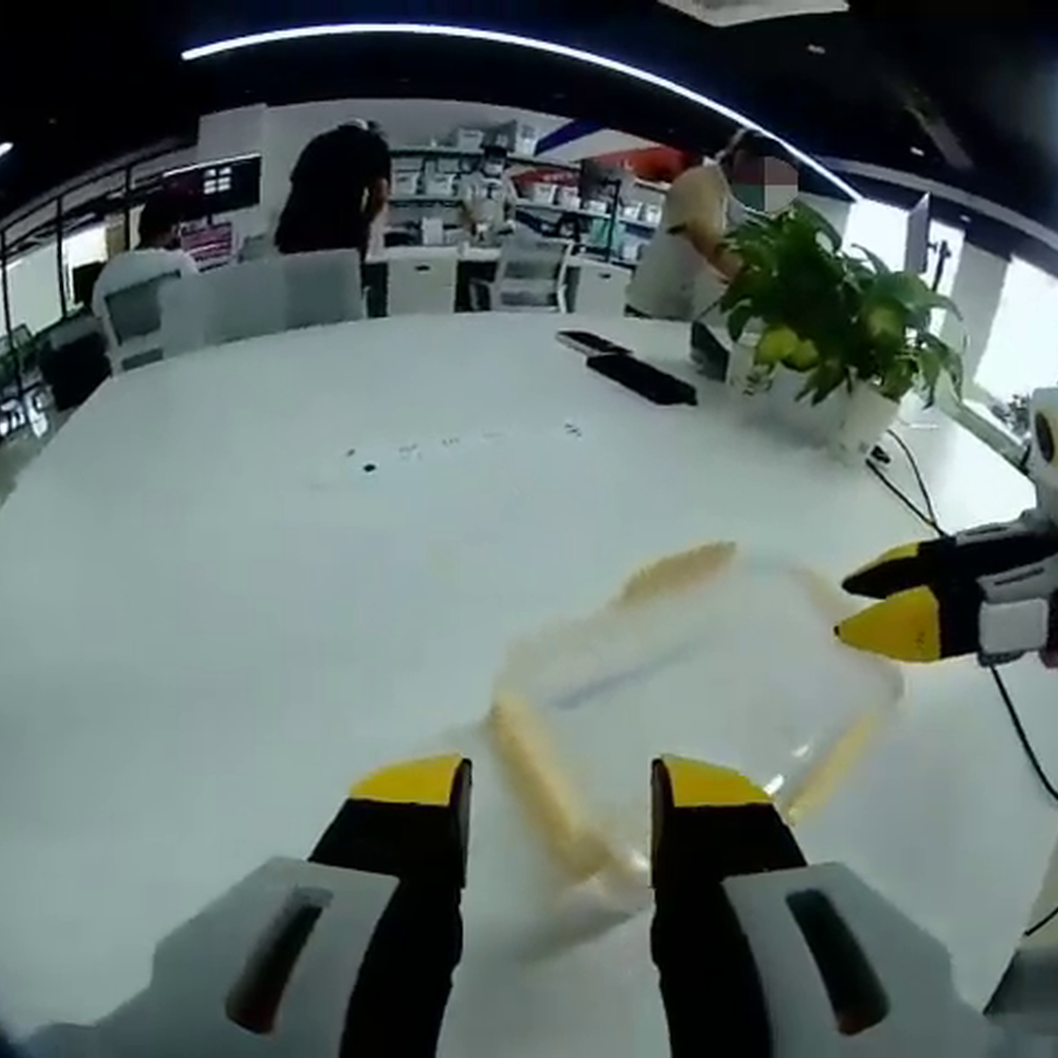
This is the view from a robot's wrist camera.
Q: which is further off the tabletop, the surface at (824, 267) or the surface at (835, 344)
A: the surface at (824, 267)
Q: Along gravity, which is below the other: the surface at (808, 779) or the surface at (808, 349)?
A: the surface at (808, 779)
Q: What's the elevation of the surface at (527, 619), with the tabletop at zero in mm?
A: 0 mm
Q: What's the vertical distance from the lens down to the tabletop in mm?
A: 202 mm
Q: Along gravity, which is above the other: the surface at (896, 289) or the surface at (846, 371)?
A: the surface at (896, 289)
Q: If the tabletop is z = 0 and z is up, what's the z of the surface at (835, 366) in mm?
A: 120 mm
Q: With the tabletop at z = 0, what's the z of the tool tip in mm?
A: 84 mm
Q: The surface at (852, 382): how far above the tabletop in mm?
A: 106 mm
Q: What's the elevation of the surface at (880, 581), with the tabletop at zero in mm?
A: 82 mm
